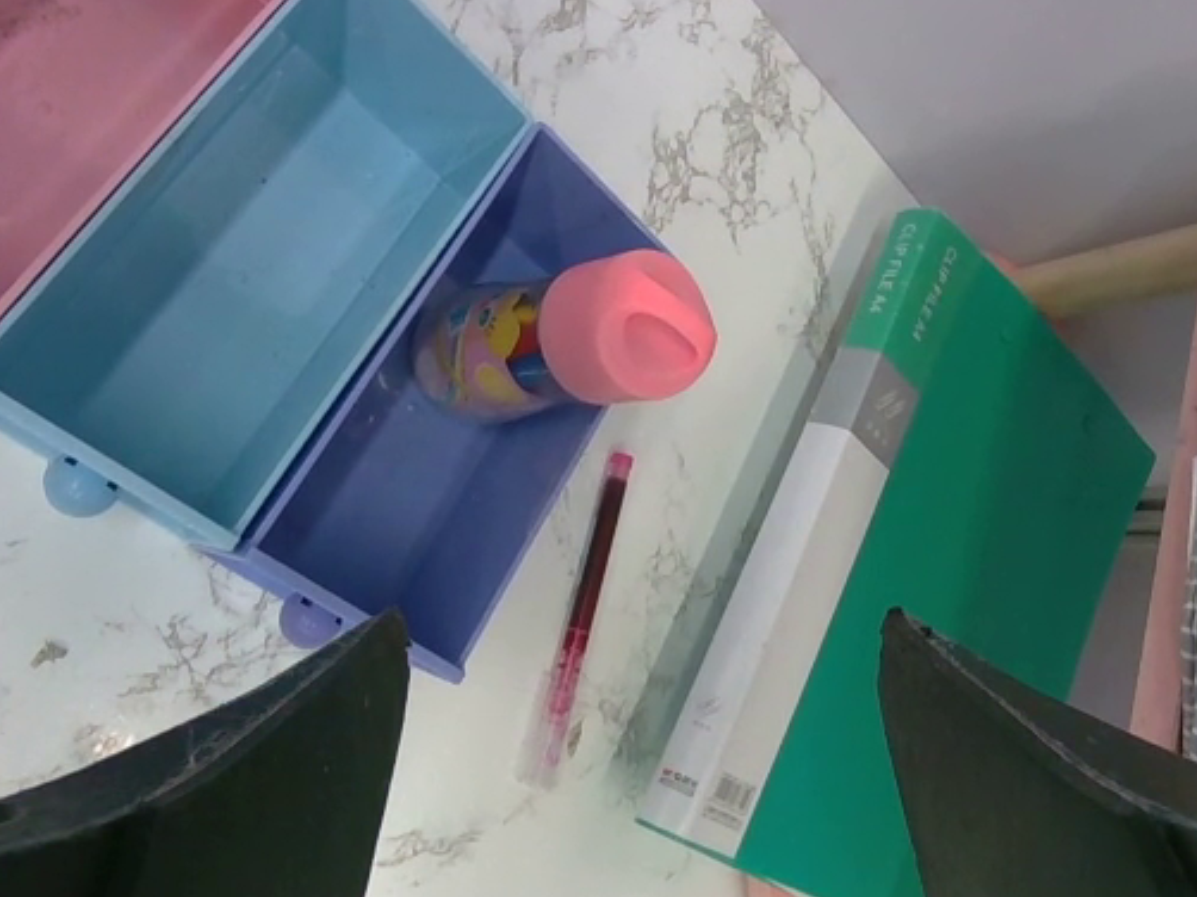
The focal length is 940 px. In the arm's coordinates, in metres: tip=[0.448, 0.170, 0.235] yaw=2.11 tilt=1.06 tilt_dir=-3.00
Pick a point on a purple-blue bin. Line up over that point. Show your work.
Purple-blue bin: at (408, 511)
Where the gripper would land: (296, 602)
Gap right in the picture: about 0.039 m
Gap up in the picture: about 0.032 m
Picture right, in the arm's axes = (cos(yaw), sin(yaw)) = (cos(2.11), sin(2.11)) = (-0.513, 0.858)
Picture up, in the arm's axes = (-sin(yaw), cos(yaw)) = (-0.858, -0.513)
Move = gap right * picture right + gap up * picture up = 0.039 * (-0.513, 0.858) + 0.032 * (-0.858, -0.513) = (-0.047, 0.017) m
Goal = tip + move = (0.448, 0.170) + (-0.047, 0.017) = (0.401, 0.187) m
Length of the move = sqrt((-0.047)^2 + 0.017^2) = 0.050 m
Already lined up (within 0.02 m)? 0.050 >= 0.02, so no
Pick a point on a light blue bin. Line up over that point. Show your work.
Light blue bin: at (191, 337)
Where the gripper would land: (296, 602)
Gap right in the picture: about -0.036 m
Gap up in the picture: about 0.088 m
Picture right, in the arm's axes = (cos(yaw), sin(yaw)) = (cos(2.11), sin(2.11)) = (-0.513, 0.858)
Picture up, in the arm's axes = (-sin(yaw), cos(yaw)) = (-0.858, -0.513)
Move = gap right * picture right + gap up * picture up = -0.036 * (-0.513, 0.858) + 0.088 * (-0.858, -0.513) = (-0.057, -0.076) m
Goal = tip + move = (0.448, 0.170) + (-0.057, -0.076) = (0.391, 0.094) m
Length of the move = sqrt((-0.057)^2 + (-0.076)^2) = 0.095 m
Already lined up (within 0.02 m)? 0.095 >= 0.02, so no
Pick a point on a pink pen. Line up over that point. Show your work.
Pink pen: at (547, 743)
Where the gripper would land: (296, 602)
Gap right in the picture: about 0.101 m
Gap up in the picture: about -0.059 m
Picture right, in the arm's axes = (cos(yaw), sin(yaw)) = (cos(2.11), sin(2.11)) = (-0.513, 0.858)
Picture up, in the arm's axes = (-sin(yaw), cos(yaw)) = (-0.858, -0.513)
Move = gap right * picture right + gap up * picture up = 0.101 * (-0.513, 0.858) + (-0.059) * (-0.858, -0.513) = (-0.001, 0.117) m
Goal = tip + move = (0.448, 0.170) + (-0.001, 0.117) = (0.447, 0.287) m
Length of the move = sqrt((-0.001)^2 + 0.117^2) = 0.117 m
Already lined up (within 0.02 m)? 0.117 >= 0.02, so no
